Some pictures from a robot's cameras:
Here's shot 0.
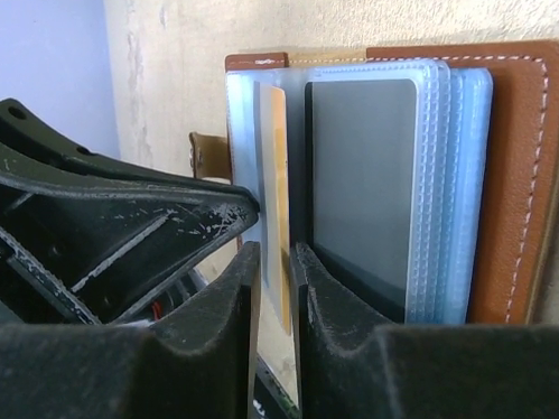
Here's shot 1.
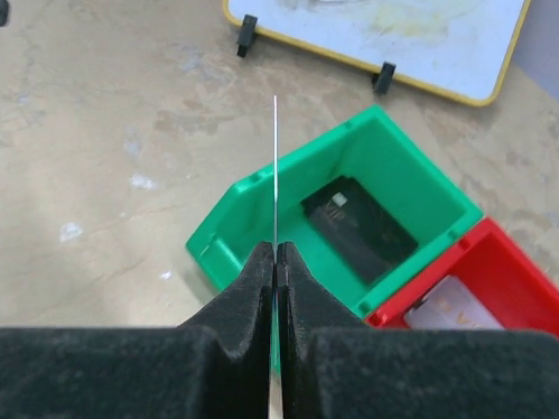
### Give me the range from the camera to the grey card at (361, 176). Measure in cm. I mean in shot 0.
11.3 centimetres

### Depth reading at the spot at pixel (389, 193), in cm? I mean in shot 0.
10.2 centimetres

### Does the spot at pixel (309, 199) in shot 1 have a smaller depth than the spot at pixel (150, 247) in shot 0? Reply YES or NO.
NO

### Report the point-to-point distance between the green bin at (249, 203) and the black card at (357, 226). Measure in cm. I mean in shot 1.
11.2 centimetres

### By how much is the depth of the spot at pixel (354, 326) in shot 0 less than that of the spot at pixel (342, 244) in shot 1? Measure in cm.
29.0 centimetres

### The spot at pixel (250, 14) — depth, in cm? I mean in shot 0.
18.5 centimetres

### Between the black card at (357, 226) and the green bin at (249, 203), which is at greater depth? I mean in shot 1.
The black card

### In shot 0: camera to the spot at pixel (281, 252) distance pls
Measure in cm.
15.8 centimetres

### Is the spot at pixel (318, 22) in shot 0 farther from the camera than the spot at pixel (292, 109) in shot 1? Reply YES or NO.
NO

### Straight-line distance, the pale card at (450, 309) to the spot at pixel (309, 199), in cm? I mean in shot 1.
14.5 centimetres

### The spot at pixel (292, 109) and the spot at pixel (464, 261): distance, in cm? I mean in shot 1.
21.5 centimetres

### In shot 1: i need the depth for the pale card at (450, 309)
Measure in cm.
34.8 centimetres

